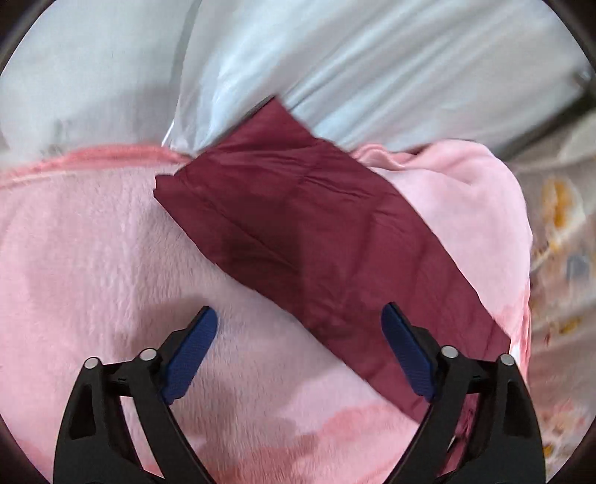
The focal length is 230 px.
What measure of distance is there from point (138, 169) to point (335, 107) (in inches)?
5.89

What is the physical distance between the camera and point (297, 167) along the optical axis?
15.6 centimetres

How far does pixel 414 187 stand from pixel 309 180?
5.19 inches

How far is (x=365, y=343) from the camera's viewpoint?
0.431ft

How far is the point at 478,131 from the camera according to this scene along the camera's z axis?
0.222 m

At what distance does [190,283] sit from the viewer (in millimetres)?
105

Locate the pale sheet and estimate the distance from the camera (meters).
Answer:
[372, 60], 0.113 meters

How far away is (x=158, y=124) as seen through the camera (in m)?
0.125

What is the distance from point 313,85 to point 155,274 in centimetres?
15.0

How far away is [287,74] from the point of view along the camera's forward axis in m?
0.113

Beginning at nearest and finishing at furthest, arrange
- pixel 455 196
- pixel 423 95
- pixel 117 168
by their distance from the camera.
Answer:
1. pixel 117 168
2. pixel 423 95
3. pixel 455 196

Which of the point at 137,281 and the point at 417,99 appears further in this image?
the point at 417,99

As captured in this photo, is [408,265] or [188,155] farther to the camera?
[408,265]

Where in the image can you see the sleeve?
[306, 238]

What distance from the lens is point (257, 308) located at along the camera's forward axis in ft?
0.388

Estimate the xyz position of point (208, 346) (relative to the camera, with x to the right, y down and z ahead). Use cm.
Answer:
(-4.2, 4.9, 9.3)

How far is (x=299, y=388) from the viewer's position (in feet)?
0.359

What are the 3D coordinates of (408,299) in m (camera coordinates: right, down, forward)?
(0.083, 0.044, 0.154)

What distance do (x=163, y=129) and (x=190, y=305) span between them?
124 millimetres
